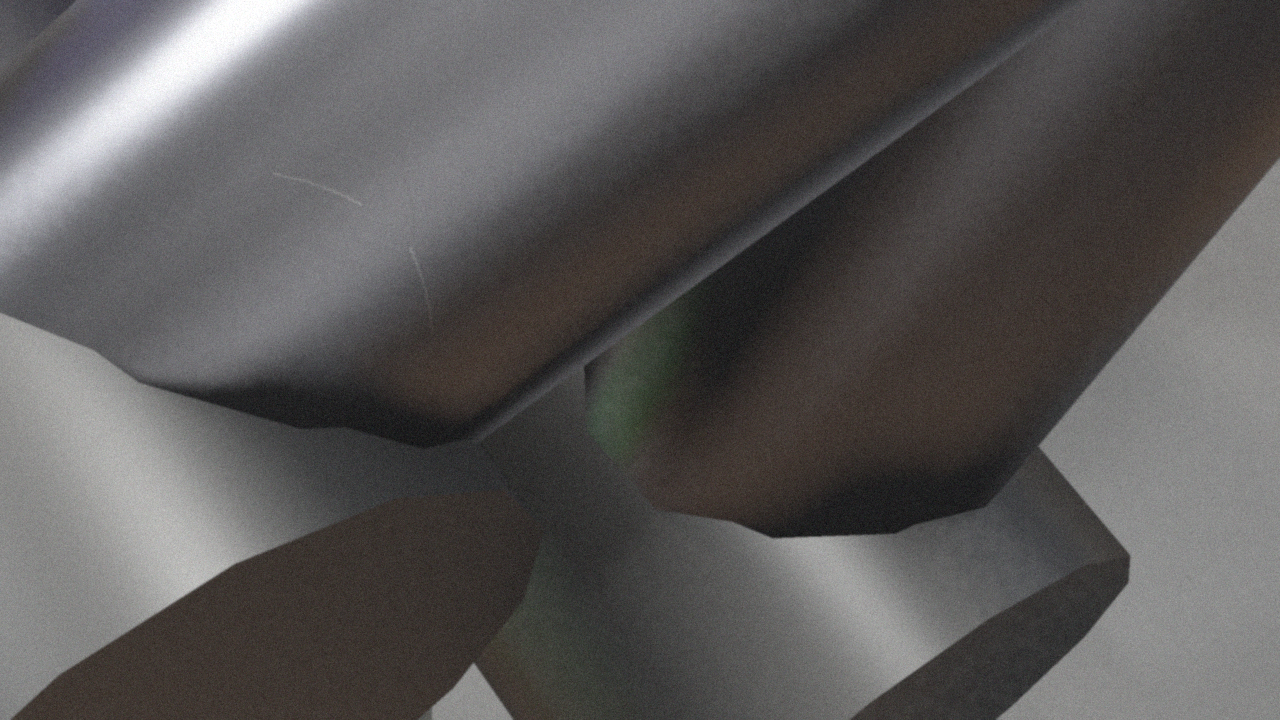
pixel <520, 67> distance from viewpoint: 22 centimetres.
sensor-to-pixel <501, 433> distance: 33 centimetres.
distance from camera to pixel <1016, 708>: 50 centimetres.
pixel <883, 428> depth value: 30 centimetres.
pixel <501, 433>–pixel <520, 67> distance: 12 centimetres.
estimated 3D distance, pixel <1058, 453> to pixel <1198, 288>: 6 centimetres.
which nearer pixel <680, 405> or pixel <1058, 453>: Pixel <680, 405>.
pixel <1198, 288> range from camera: 55 centimetres.
